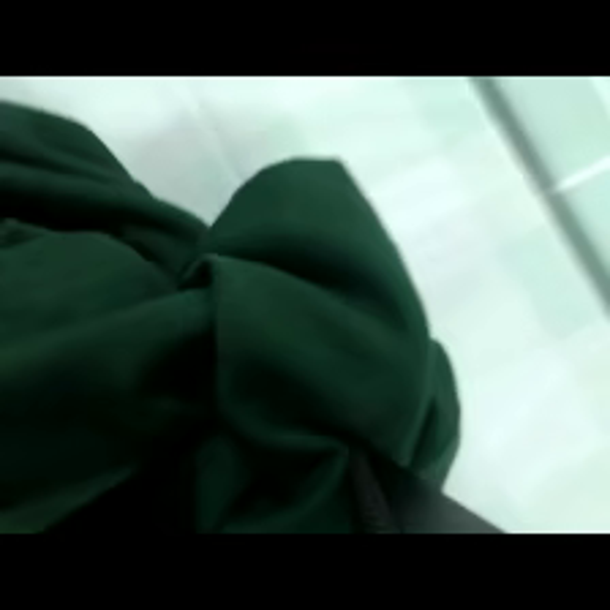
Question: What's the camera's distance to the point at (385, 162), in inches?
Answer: ~10.2 inches

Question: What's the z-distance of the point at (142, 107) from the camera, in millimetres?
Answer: ~255 millimetres

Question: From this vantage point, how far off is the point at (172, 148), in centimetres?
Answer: ~25.4 centimetres

